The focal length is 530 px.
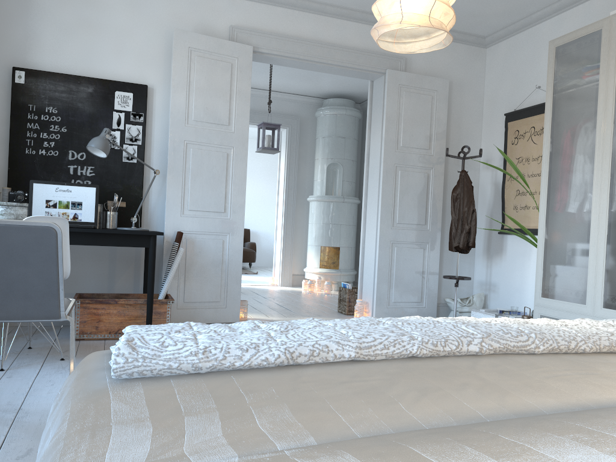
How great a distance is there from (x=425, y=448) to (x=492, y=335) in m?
0.67

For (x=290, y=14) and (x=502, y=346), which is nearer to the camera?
(x=502, y=346)

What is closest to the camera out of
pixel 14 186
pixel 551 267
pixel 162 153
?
pixel 14 186

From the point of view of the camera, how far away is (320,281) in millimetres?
7391

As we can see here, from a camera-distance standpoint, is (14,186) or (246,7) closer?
(14,186)

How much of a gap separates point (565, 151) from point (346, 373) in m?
5.80

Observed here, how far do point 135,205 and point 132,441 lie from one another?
377 cm

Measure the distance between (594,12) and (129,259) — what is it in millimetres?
4136

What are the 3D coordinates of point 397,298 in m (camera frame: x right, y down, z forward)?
(0.84, 0.54, 5.01)

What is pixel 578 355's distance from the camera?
3.98 ft

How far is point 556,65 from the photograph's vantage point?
6.57m

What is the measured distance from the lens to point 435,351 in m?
1.07

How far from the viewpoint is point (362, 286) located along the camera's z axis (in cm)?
528

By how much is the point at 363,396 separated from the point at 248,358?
23 cm

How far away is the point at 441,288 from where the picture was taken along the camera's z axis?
527cm

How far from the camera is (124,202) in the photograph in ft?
13.3

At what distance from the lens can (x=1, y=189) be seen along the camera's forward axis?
3942 millimetres

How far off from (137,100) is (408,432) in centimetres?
409

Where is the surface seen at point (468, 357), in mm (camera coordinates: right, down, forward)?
(333, 242, 1105)

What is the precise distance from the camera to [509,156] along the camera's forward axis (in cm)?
493

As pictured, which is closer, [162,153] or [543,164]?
[543,164]

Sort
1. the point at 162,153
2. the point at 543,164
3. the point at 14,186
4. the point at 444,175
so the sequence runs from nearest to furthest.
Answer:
the point at 543,164 < the point at 14,186 < the point at 162,153 < the point at 444,175

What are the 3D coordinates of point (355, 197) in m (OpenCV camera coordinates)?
(0.69, -0.64, 7.78)
